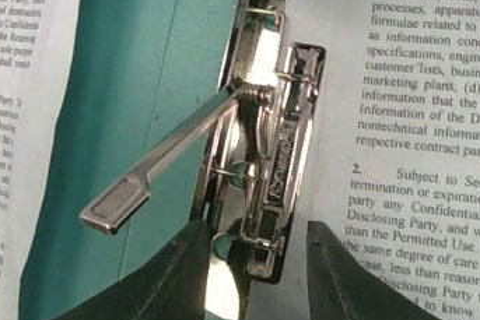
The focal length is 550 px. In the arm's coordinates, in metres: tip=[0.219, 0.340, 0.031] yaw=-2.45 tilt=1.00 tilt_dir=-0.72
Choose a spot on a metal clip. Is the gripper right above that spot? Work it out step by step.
Metal clip: at (267, 148)
Spot straight below the gripper: (266, 236)
Offset right in the image ≈ 0.001 m
Offset up in the image ≈ 0.025 m
Image right, in the arm's axes = (cos(yaw), sin(yaw)) = (cos(-2.45), sin(-2.45)) = (-0.770, -0.638)
Image up, in the arm's axes = (-sin(yaw), cos(yaw)) = (0.638, -0.770)
Move = offset right * image right + offset up * image up = 0.001 * (-0.770, -0.638) + 0.025 * (0.638, -0.770) = (0.015, -0.020) m
Goal = tip + move = (0.219, 0.340) + (0.015, -0.020) = (0.234, 0.320) m
Length of the move = sqrt(0.015^2 + (-0.020)^2) = 0.025 m
Lined up (within 0.02 m)? 0.025 >= 0.02, so no
